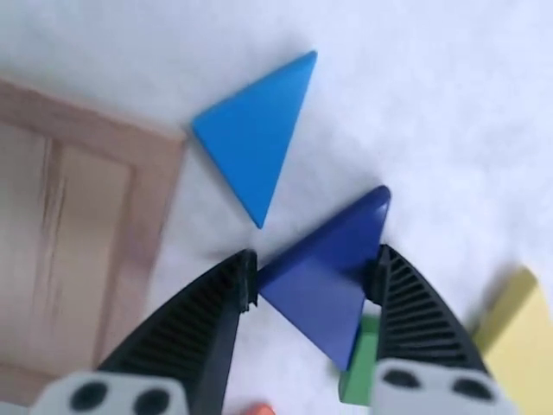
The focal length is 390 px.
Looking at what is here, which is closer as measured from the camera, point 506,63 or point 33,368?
point 506,63

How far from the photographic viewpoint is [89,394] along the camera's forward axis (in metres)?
0.073

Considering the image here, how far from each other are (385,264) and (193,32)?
0.255 feet

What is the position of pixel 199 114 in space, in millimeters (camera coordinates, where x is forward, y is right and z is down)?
(104, -19, -23)

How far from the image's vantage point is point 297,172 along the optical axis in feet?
0.358

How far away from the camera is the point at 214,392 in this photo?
8.9 cm

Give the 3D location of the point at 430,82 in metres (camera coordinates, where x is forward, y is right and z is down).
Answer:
(0.094, 0.038, -0.028)

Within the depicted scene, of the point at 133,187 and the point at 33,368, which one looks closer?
the point at 133,187

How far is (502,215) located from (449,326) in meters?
0.039

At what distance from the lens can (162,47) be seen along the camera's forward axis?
98mm

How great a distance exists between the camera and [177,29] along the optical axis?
0.315 ft

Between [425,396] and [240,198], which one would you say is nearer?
[425,396]

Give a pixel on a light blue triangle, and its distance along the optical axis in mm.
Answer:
(255,133), 95 mm

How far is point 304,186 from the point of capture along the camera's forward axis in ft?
0.363

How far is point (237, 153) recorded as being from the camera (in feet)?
0.318

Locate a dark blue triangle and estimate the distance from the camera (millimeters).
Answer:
(324,277), 116 millimeters

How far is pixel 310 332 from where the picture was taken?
12.7cm

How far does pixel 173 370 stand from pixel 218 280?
0.030 meters

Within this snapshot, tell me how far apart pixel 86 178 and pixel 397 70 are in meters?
0.088
